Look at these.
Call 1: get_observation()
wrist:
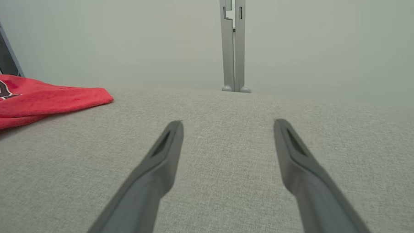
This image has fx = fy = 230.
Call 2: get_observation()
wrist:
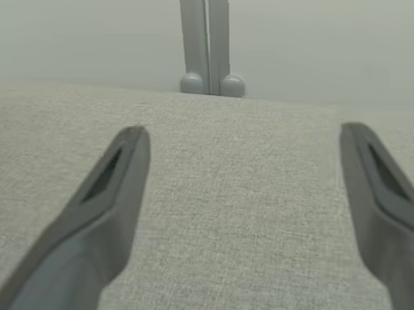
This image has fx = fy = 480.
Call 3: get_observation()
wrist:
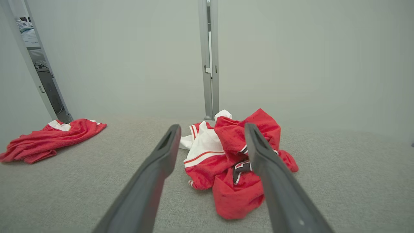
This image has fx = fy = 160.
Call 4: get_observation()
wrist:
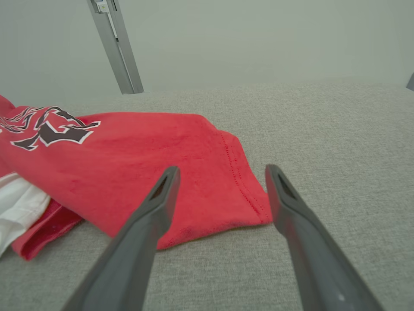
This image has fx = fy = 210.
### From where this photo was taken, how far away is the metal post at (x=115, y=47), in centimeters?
Around 61.7 cm.

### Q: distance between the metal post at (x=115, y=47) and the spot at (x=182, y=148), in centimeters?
~57.3 cm

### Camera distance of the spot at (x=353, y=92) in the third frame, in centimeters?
Roughly 65.6 cm.

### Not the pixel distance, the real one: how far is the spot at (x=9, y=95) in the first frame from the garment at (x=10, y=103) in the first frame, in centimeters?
It's about 4.7 cm.

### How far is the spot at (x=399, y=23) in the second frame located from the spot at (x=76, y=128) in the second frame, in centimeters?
approx 48.9 cm

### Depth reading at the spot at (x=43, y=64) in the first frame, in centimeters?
105.2 cm or so.

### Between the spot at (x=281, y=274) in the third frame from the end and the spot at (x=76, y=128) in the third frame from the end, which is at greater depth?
It would be the spot at (x=76, y=128) in the third frame from the end.

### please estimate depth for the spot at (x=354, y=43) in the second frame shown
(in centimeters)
68.0 cm, roughly.

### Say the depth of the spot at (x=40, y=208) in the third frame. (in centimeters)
The spot at (x=40, y=208) in the third frame sits about 25.2 cm away.

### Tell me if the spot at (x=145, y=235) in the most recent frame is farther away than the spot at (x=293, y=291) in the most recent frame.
no

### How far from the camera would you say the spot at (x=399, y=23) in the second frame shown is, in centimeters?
Roughly 64.9 cm from the viewpoint.

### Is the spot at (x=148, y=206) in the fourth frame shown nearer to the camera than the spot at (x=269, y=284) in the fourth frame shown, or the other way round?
Going with the spot at (x=148, y=206) in the fourth frame shown.

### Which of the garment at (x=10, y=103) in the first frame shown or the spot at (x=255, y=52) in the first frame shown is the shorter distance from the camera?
The garment at (x=10, y=103) in the first frame shown, by the look of it.

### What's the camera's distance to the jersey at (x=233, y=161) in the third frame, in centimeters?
About 25.3 cm.

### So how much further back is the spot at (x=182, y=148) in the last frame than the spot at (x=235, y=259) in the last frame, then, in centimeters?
Around 5.9 cm deeper.

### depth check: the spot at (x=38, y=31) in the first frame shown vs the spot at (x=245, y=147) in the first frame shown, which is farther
The more distant is the spot at (x=38, y=31) in the first frame shown.

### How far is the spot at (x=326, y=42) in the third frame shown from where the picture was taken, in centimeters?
I'd say 60.9 cm.

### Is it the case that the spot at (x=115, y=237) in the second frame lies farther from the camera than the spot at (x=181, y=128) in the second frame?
no

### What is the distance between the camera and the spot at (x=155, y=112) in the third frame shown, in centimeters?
Approximately 93.8 cm.

